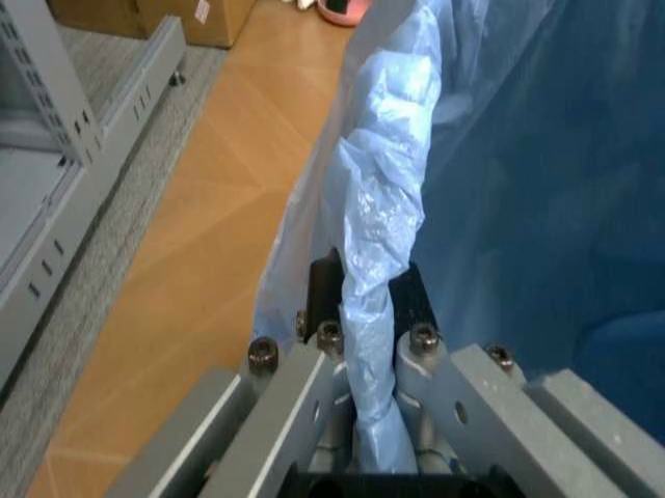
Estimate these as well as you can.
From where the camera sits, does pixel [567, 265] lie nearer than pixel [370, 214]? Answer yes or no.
no

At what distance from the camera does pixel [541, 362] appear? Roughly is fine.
9 inches

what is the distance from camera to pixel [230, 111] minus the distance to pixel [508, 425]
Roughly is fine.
30 inches

